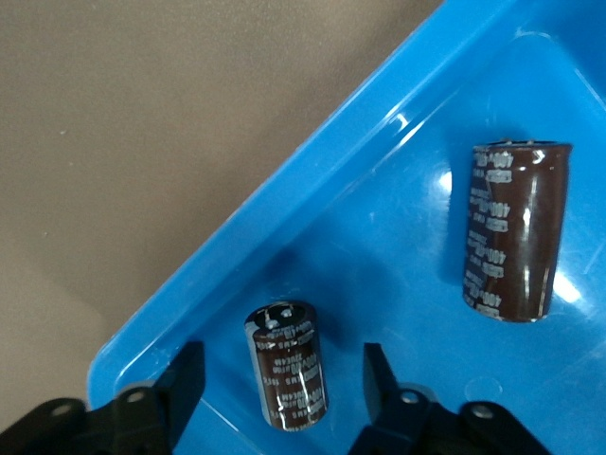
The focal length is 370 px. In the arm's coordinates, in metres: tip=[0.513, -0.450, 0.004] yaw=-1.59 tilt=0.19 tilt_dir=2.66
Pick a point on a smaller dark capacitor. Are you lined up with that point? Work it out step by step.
Smaller dark capacitor: at (286, 376)
Spot straight below the gripper: (282, 370)
Gap right in the image ≈ 0.004 m
Gap up in the image ≈ 0.009 m
Image right, in the arm's axes = (cos(yaw), sin(yaw)) = (cos(-1.59), sin(-1.59)) = (-0.019, -1.000)
Image up, in the arm's axes = (-sin(yaw), cos(yaw)) = (1.000, -0.019)
Move = gap right * image right + gap up * image up = 0.004 * (-0.019, -1.000) + 0.009 * (1.000, -0.019) = (0.009, -0.004) m
Goal = tip + move = (0.513, -0.450) + (0.009, -0.004) = (0.522, -0.454) m
Length of the move = sqrt(0.009^2 + (-0.004)^2) = 0.010 m
Lined up (within 0.02 m)? 0.010 < 0.02, so yes
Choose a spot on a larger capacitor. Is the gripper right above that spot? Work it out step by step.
Larger capacitor: at (515, 232)
Spot straight below the gripper: (282, 370)
Gap right in the image ≈ 0.083 m
Gap up in the image ≈ 0.070 m
Image right, in the arm's axes = (cos(yaw), sin(yaw)) = (cos(-1.59), sin(-1.59)) = (-0.019, -1.000)
Image up, in the arm's axes = (-sin(yaw), cos(yaw)) = (1.000, -0.019)
Move = gap right * image right + gap up * image up = 0.083 * (-0.019, -1.000) + 0.070 * (1.000, -0.019) = (0.068, -0.084) m
Goal = tip + move = (0.513, -0.450) + (0.068, -0.084) = (0.581, -0.534) m
Length of the move = sqrt(0.068^2 + (-0.084)^2) = 0.108 m
Lined up (within 0.02 m)? 0.108 >= 0.02, so no
